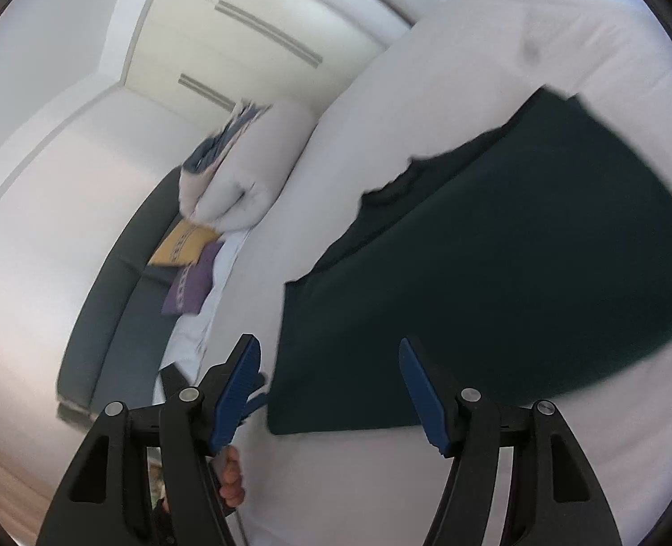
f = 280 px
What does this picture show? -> It shows a gripper held over a dark piece of clothing laid out on a bed in a bedroom.
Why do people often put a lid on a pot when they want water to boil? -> A lid keeps heat and steam in, so the water boils sooner.
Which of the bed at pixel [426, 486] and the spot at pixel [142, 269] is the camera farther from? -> spot at pixel [142, 269]
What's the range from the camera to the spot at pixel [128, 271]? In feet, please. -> 5.2
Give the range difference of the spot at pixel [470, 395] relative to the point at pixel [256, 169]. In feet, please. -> -3.4
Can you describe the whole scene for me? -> A dark garment is spread out on a bed with a pale sheet, and two black gripper jaws with blue pads reach in from the bottom edge. Beyond it are rolled-up bedding, a yellow cushion, a purple cushion and a grey padded headboard. A hand holding another dark device can be seen at the lower left, and pale cabinets stand along the back.
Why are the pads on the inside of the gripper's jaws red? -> The pads on the jaws are blue, not red.
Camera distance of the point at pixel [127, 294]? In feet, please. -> 5.0
